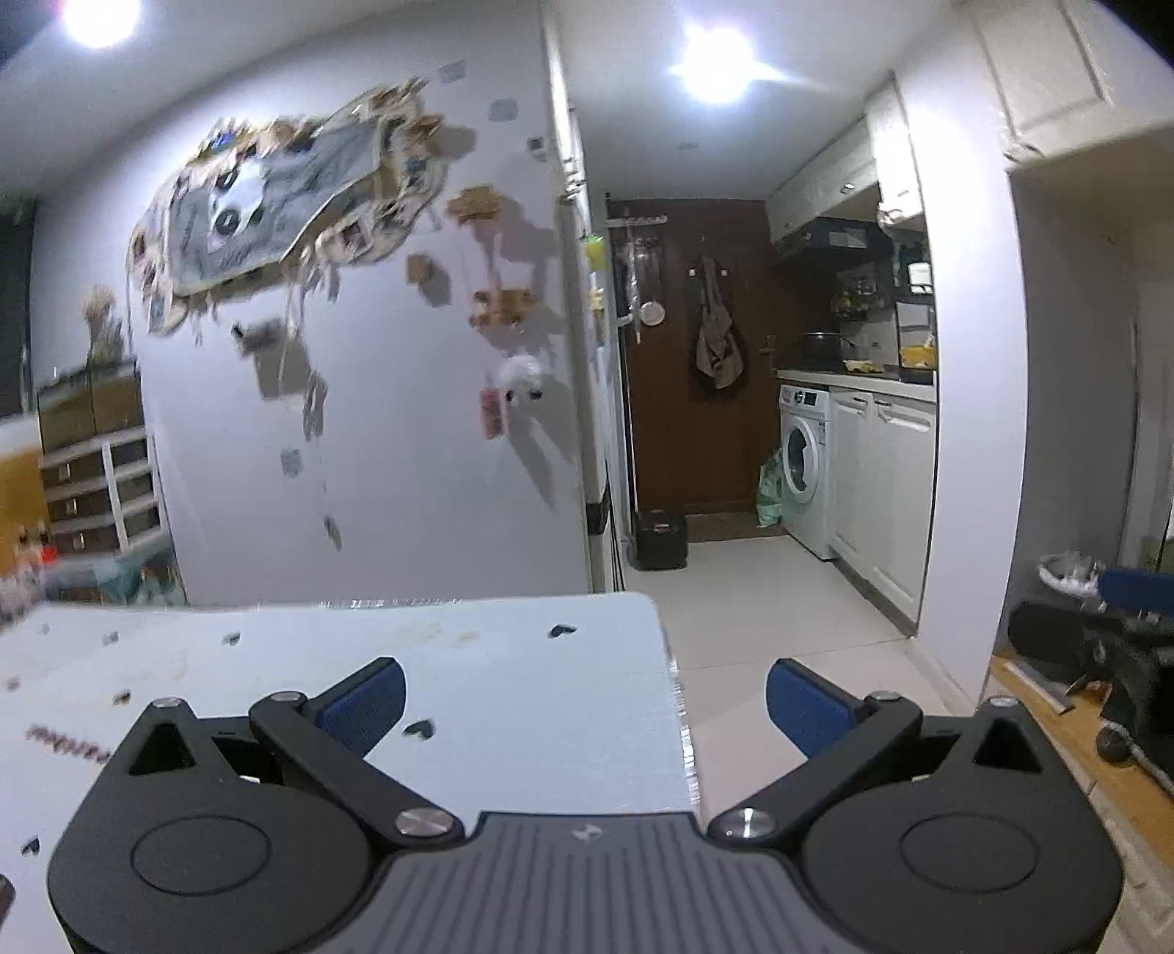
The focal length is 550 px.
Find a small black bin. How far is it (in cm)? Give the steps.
Position in the image: (660, 539)
Opposite edges: (632, 540), (688, 540)
Apparent size = 688 - 632 = 56 px
Physical size ≈ 27.4 cm
Distance = focal length · physical size / apparent size = 550 · 27.4 / 56 = 269.1 cm
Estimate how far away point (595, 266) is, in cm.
135.1
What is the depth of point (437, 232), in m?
0.985
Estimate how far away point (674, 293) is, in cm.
296.7
